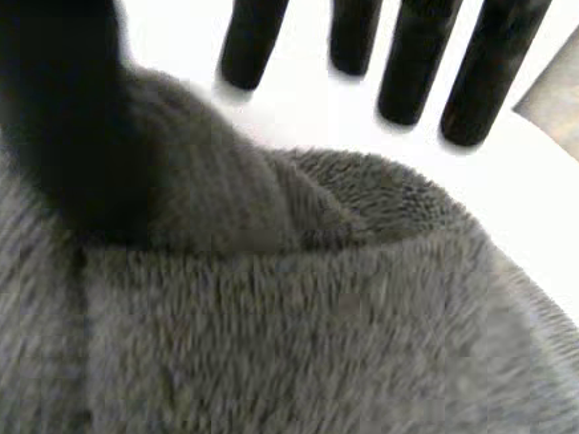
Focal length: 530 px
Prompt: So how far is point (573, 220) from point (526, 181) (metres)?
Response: About 0.057 m, straight-line.

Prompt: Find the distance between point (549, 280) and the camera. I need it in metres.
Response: Its depth is about 0.366 m.

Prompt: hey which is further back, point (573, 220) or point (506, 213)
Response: Point (573, 220) lies farther out.

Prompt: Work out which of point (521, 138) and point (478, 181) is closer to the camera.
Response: Point (478, 181), by the look of it.

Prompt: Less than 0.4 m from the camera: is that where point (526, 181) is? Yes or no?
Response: No

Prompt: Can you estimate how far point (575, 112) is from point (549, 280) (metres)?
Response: Straight line: 0.467 m.

